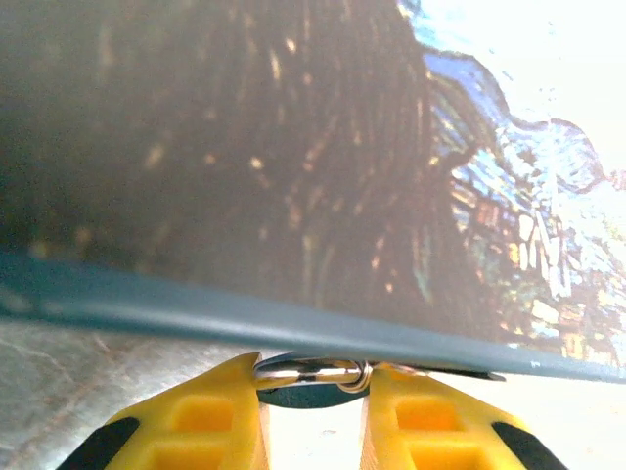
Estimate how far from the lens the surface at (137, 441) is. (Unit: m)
0.059 metres
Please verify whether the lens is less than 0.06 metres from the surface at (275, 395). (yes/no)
No
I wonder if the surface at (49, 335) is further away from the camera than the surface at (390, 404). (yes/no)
Yes
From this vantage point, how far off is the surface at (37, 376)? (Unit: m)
0.091 metres
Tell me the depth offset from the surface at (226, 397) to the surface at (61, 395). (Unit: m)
0.022 metres
